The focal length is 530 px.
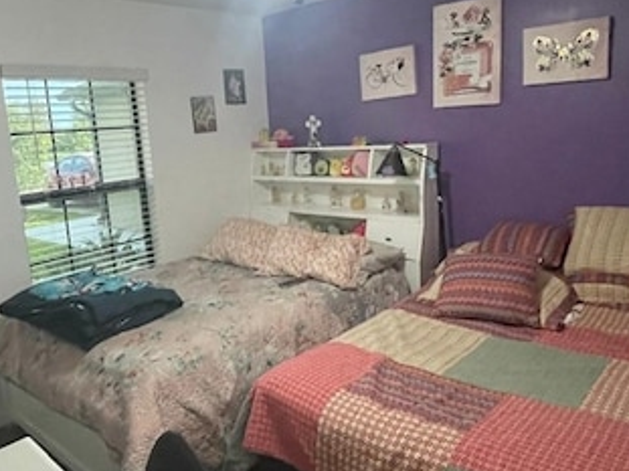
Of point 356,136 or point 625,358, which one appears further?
point 356,136

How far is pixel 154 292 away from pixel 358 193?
5.22ft

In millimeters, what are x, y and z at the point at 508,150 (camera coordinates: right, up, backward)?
(1053, 480, -3043)

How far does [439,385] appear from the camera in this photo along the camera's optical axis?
188cm

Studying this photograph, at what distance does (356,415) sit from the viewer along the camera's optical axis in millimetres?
1717

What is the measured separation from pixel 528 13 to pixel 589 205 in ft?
3.40

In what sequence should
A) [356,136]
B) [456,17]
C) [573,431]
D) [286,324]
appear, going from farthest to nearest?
[356,136], [456,17], [286,324], [573,431]

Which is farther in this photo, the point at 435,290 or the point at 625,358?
the point at 435,290

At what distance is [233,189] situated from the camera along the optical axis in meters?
3.86

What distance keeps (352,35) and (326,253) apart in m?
1.50

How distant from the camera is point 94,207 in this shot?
320cm

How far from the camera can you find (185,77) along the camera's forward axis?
345 centimetres

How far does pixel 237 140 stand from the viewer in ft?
12.6

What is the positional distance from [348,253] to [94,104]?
5.83 feet

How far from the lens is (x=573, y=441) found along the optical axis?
5.09ft

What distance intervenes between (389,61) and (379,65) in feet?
0.25

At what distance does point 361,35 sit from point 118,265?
217 centimetres

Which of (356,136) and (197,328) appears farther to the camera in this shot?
(356,136)

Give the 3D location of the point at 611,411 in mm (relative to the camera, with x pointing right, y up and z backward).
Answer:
(865, -514, -1690)

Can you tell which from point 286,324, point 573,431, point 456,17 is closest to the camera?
point 573,431

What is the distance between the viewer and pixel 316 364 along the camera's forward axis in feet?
6.61

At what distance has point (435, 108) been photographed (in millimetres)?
3251

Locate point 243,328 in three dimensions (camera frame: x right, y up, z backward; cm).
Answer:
(-33, -41, -236)
